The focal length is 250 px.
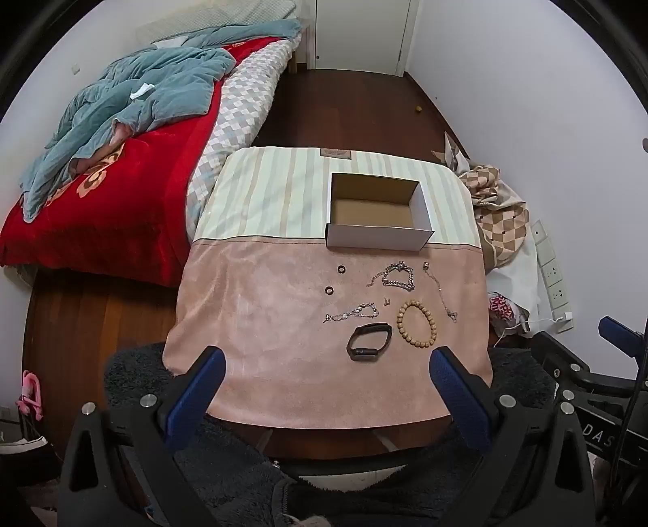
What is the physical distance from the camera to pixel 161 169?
0.444 metres

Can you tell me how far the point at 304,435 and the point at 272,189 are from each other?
0.719 meters

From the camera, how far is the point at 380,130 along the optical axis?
1.330 metres

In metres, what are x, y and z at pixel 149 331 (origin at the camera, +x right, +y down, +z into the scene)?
(-0.684, 0.220, 0.770)

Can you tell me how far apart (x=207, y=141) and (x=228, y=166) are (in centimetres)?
11.3

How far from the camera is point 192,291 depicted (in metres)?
0.392

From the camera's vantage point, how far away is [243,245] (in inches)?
17.08

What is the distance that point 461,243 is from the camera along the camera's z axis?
1.517 ft

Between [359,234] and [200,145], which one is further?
[200,145]

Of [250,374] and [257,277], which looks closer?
[250,374]

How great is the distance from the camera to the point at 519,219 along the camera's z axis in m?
0.714

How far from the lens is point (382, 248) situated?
1.448 ft

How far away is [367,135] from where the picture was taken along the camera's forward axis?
1298mm

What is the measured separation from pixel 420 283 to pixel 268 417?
1.101 feet

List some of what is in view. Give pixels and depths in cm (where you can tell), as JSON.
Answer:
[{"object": "tan wooden bead bracelet", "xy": [418, 322]}, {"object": "bench", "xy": [251, 324], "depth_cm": 37.8}, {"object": "black fitness band", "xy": [369, 341]}, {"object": "open cardboard box", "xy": [379, 239], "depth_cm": 41.3}]

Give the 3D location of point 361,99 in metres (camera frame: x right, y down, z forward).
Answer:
(0.266, -1.300, 1.498)

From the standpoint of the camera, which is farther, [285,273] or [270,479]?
[285,273]

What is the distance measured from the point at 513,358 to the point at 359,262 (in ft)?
1.143
